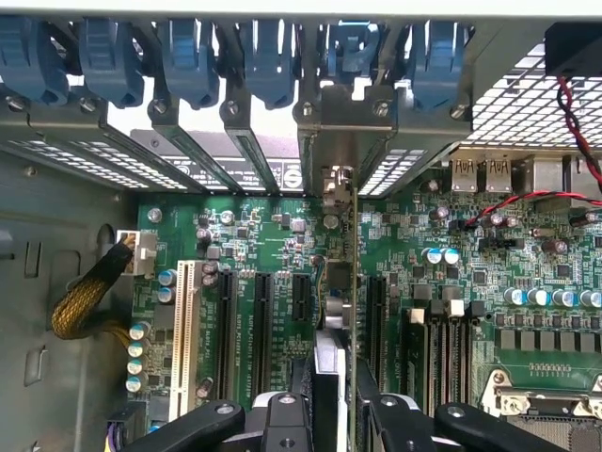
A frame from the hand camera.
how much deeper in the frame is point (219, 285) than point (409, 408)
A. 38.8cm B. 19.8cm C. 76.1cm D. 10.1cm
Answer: D
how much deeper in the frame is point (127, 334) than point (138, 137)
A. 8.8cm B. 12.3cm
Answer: A
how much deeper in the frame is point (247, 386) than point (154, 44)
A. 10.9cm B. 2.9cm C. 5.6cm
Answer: A
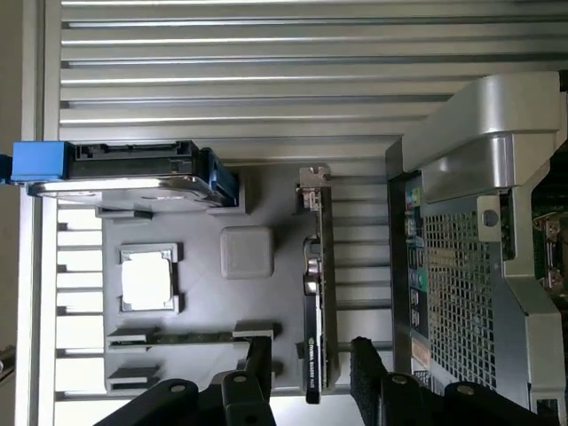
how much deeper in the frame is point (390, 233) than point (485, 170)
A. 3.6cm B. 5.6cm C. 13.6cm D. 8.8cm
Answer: C
